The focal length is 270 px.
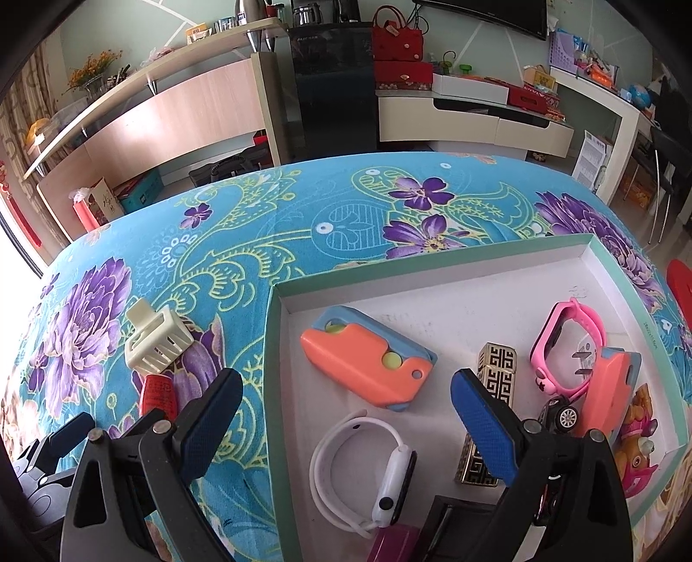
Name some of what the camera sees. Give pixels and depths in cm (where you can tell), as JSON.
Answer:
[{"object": "white smartwatch", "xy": [368, 466], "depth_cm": 11.6}, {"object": "gold patterned box", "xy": [499, 372], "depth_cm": 12.3}, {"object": "mint-rimmed white tray", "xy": [270, 371], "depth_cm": 13.2}, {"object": "pink watch", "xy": [567, 340], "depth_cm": 14.0}, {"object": "toy car", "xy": [560, 415]}]

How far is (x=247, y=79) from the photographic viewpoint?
0.841 meters

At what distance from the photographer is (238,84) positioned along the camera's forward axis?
85.3 cm

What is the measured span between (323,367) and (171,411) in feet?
0.365

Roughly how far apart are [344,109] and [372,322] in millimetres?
1113

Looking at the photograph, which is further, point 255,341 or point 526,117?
point 526,117

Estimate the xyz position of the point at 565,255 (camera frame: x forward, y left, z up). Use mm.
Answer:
(178, -202, 39)

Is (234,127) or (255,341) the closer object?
(255,341)

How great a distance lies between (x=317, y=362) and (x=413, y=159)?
270mm

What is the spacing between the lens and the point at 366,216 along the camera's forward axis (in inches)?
9.09

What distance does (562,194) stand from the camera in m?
0.242

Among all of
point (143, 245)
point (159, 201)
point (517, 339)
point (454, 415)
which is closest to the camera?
point (454, 415)

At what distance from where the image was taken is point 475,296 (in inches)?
6.74

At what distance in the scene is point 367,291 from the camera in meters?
0.174

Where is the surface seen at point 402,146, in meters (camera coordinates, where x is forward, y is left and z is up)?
(1.188, -0.297, 0.777)

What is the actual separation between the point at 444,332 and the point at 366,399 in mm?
67

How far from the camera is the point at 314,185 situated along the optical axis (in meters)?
0.264

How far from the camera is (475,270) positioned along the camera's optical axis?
0.175 metres
